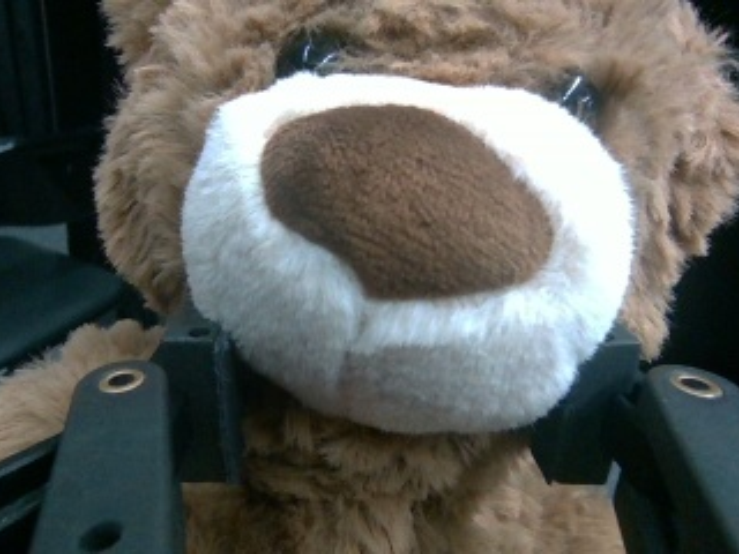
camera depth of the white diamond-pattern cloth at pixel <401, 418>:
not in this picture
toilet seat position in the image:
no toilet seat visible
point <363, 305> depth:
3in
the white snout at pixel <407, 231> depth estimate:
3in
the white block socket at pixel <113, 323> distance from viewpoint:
white block socket not visible
point <592, 469> range from camera:
3in
